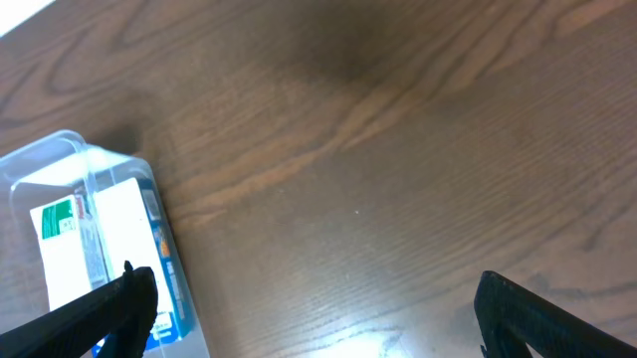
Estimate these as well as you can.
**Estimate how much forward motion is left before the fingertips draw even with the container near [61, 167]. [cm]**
approximately 22.2 centimeters

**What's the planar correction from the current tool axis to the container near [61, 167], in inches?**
left 10.1 inches and down 2.1 inches

